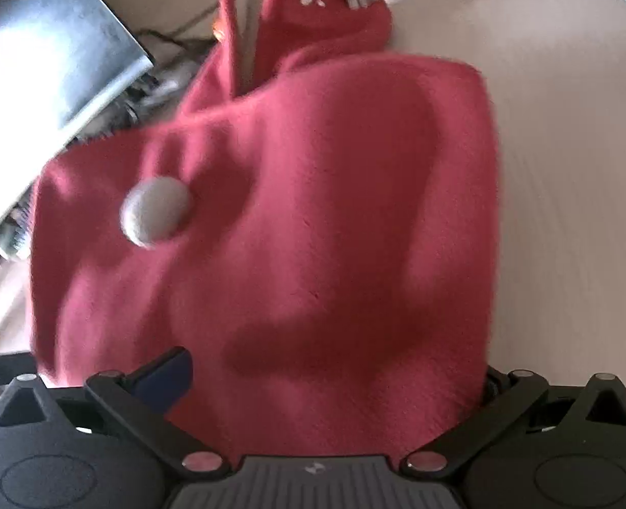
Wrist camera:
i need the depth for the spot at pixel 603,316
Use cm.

13.1

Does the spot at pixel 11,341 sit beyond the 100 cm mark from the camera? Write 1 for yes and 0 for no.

0

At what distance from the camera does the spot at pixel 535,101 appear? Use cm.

20.3

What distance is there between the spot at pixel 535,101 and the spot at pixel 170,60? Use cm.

54.8

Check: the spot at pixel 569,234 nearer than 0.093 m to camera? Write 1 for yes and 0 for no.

0

